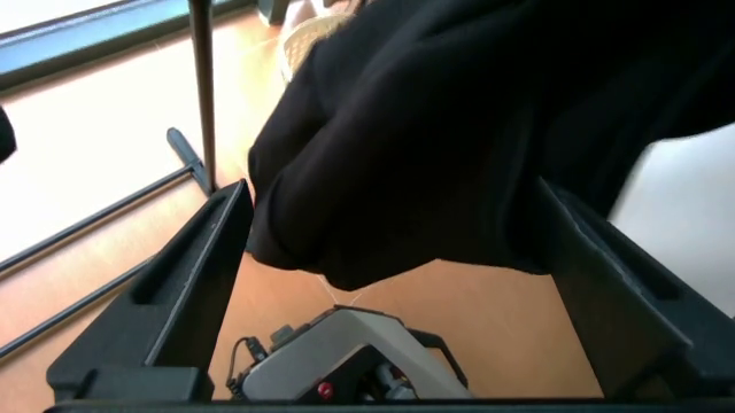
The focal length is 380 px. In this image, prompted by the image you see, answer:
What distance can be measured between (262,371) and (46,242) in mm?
632

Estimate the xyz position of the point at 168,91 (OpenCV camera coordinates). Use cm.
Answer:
(-58.2, -33.6, 108.7)

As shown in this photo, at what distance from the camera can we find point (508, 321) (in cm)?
128.5

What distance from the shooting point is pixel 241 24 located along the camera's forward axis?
4.104 feet

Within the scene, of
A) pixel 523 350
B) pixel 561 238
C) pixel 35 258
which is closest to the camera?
pixel 561 238

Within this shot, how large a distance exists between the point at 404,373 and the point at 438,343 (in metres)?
0.14

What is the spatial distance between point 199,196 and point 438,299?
0.81 metres

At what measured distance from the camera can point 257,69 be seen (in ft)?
4.04

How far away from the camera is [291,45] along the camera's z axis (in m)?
0.91

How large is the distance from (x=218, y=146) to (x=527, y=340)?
1.23 meters

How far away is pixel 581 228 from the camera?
0.445 feet

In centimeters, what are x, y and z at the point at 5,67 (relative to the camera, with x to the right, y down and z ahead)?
(-89.1, -33.9, 90.5)

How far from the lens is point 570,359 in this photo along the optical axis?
132.8 centimetres

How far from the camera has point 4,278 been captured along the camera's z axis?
0.85 meters

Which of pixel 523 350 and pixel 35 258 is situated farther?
pixel 523 350

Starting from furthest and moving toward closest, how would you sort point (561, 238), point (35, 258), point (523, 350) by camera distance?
1. point (523, 350)
2. point (35, 258)
3. point (561, 238)

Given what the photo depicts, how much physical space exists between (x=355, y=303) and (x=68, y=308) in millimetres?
727

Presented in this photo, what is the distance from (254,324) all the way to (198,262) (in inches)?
37.88

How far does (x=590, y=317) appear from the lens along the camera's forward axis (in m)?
0.13

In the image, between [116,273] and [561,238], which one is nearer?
[561,238]

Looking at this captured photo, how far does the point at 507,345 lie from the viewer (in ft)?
4.13

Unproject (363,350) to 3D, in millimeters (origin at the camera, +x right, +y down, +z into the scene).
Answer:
(-1, 327, 817)

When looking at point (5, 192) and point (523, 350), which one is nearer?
point (5, 192)
